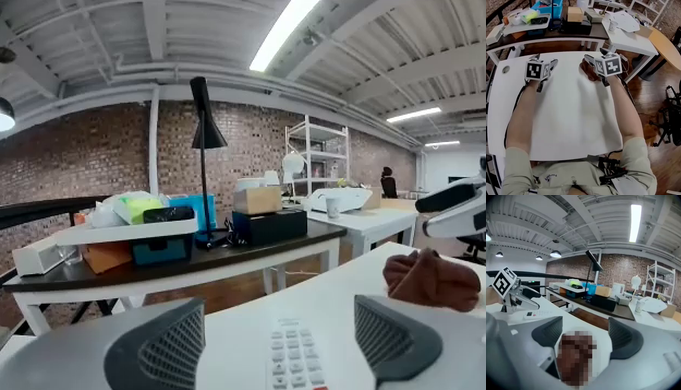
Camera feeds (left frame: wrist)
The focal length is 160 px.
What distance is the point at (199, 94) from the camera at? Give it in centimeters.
around 46 cm

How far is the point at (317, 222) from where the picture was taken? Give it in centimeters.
around 65 cm

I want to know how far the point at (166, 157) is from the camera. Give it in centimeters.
around 240 cm

